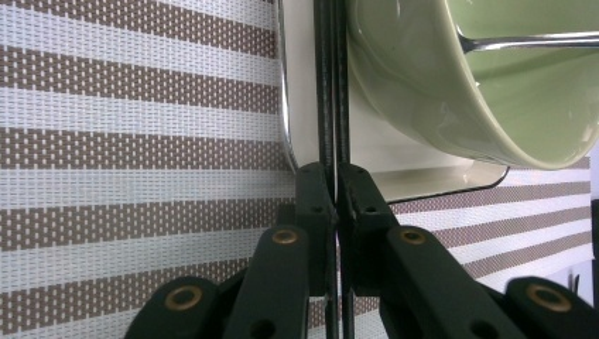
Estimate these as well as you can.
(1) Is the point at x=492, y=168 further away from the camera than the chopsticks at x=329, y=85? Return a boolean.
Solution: true
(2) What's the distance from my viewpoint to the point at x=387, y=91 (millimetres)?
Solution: 110
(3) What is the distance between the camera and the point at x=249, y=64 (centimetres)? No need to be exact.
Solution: 12
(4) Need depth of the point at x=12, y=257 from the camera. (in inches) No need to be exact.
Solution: 3
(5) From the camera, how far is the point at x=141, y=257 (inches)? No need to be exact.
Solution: 4
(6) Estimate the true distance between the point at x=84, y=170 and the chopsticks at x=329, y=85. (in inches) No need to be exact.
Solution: 3
